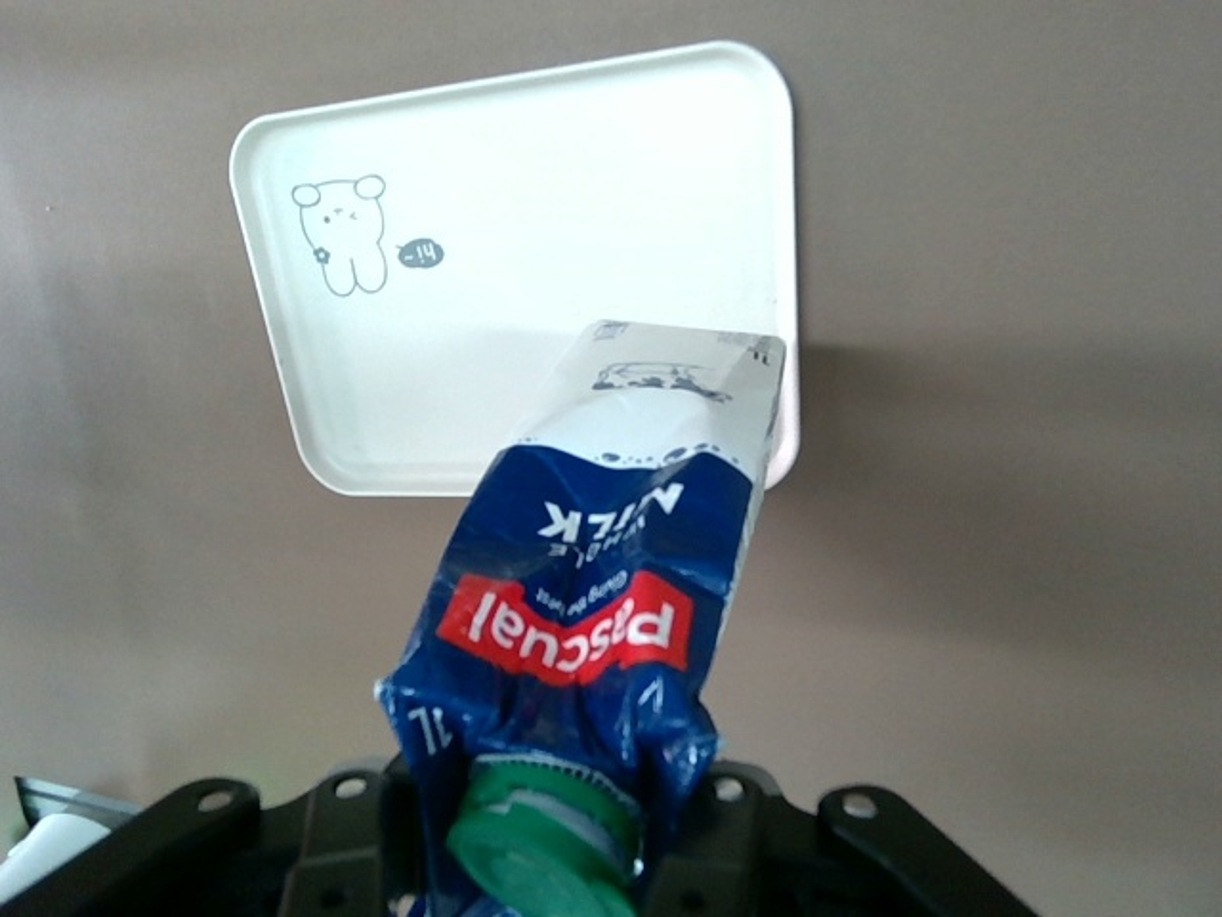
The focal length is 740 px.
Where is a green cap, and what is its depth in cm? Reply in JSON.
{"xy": [545, 841], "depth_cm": 10.7}
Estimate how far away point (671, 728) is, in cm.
11.1
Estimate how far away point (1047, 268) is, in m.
0.34
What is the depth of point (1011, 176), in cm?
32.8
